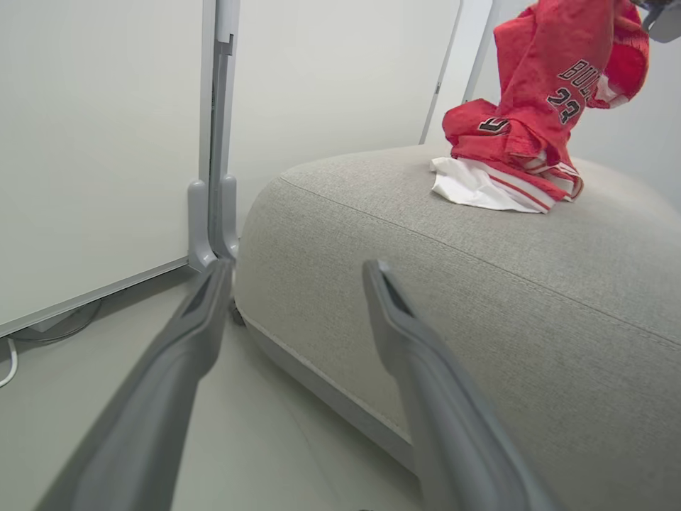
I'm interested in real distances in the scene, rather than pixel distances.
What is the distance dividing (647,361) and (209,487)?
0.458 metres

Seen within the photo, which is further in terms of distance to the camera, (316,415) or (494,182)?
(316,415)

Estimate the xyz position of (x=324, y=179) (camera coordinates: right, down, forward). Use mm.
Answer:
(-20, -97, 435)

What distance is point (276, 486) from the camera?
430 mm

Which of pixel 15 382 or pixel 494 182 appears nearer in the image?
pixel 494 182

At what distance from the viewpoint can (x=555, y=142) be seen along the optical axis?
39.4 centimetres

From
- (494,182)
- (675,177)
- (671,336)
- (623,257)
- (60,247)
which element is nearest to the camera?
(671,336)

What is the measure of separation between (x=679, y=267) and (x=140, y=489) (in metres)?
0.447

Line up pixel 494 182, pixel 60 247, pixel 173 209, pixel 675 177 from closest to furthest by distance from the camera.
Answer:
pixel 494 182, pixel 60 247, pixel 173 209, pixel 675 177

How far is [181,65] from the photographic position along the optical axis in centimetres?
52.1

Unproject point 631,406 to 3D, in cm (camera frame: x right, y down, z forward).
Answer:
(21.3, 11.1, 26.7)

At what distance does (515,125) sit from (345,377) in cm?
34.5

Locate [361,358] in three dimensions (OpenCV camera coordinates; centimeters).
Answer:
(2.3, 11.6, 39.8)

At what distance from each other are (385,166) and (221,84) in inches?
14.04

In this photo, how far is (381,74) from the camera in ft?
3.335

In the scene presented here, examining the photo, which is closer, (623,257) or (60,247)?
(623,257)

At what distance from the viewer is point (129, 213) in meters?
0.550

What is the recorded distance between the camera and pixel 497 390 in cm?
31.6

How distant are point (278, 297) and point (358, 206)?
163 mm

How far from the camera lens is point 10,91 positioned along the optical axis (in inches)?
13.93

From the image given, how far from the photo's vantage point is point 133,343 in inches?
22.41

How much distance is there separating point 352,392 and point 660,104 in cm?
125.1

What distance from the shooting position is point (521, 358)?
0.989ft
